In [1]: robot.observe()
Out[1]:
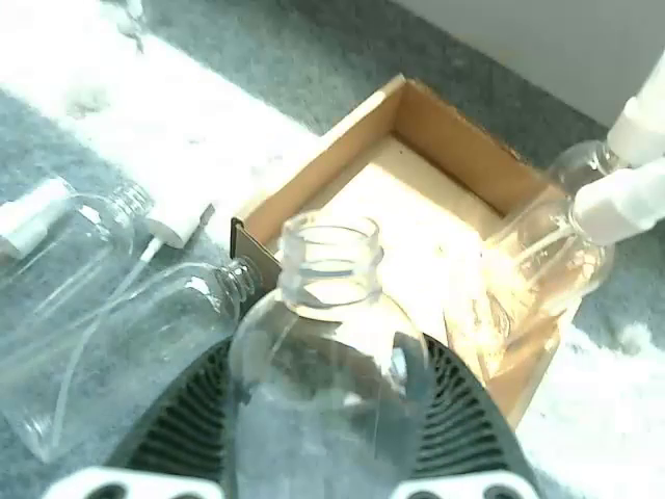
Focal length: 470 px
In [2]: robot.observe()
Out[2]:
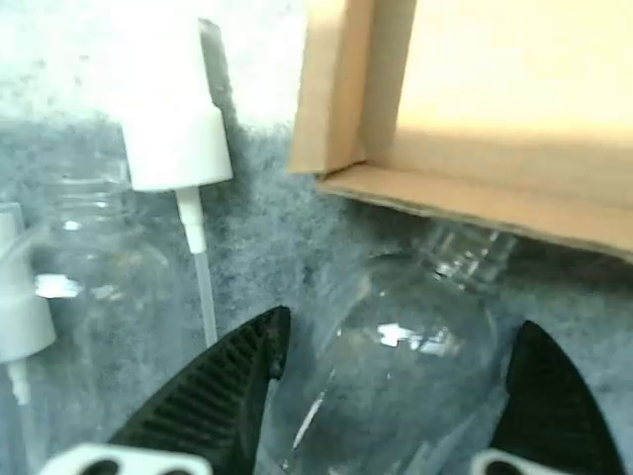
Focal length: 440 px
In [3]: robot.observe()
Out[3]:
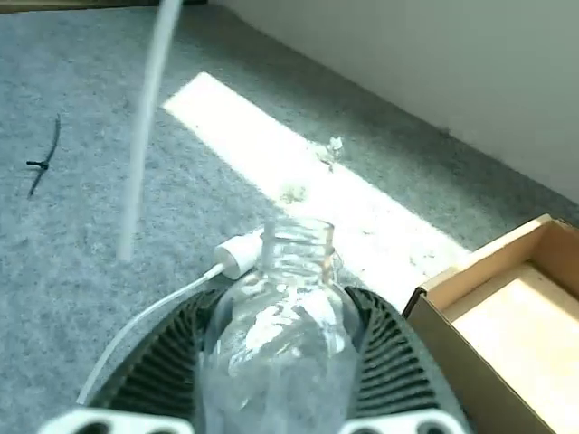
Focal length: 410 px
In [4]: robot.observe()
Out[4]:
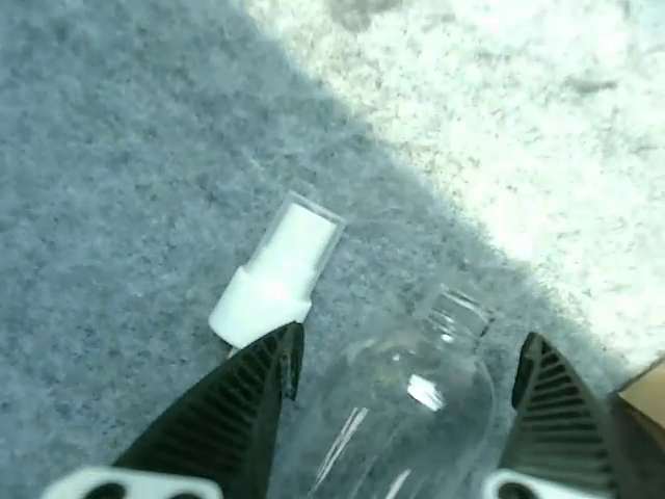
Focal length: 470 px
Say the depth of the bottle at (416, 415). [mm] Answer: 131 millimetres
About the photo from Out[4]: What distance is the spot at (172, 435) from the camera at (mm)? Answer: 83 millimetres
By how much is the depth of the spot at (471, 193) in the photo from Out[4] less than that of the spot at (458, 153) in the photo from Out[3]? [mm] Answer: 309 millimetres
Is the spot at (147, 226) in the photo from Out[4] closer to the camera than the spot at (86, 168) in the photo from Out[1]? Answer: yes
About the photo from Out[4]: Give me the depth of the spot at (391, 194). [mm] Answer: 130 millimetres
